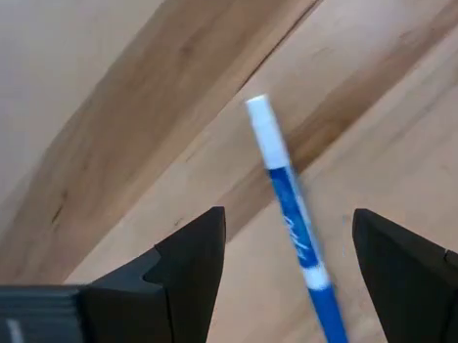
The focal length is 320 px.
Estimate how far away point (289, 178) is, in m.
0.14
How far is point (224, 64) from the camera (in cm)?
12.8
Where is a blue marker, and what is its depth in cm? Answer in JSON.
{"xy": [289, 211], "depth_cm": 13.9}
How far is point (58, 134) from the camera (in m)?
0.14
